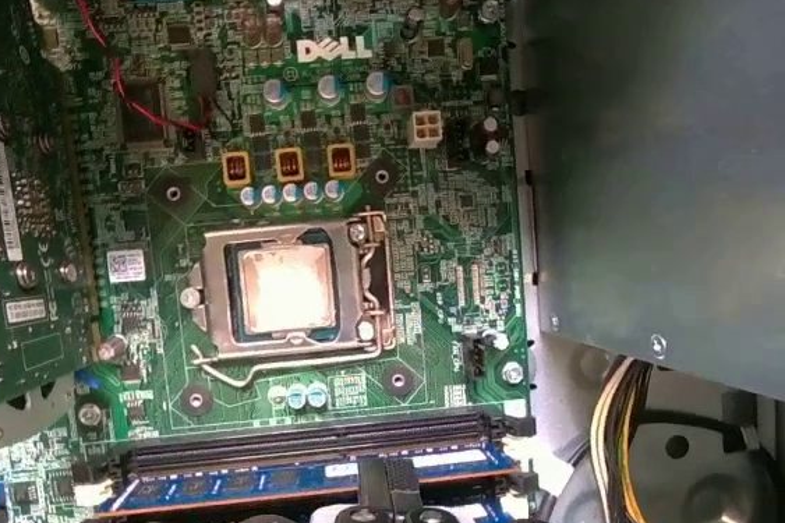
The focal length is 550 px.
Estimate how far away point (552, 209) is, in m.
0.20
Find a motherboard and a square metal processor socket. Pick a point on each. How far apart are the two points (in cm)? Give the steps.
Motherboard: pixel (229, 186), depth ~ 19.5 cm
Square metal processor socket: pixel (285, 276), depth ~ 19.6 cm
Offset across the image ~ 3.7 cm
Depth offset = 19.6 - 19.5 = 0.1 cm
Distance = sqrt(offset across the image**2 + depth offset**2) = sqrt(3.7**2 + 0.1**2) = 3.7 cm
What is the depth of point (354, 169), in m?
0.19
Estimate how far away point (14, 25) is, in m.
0.16
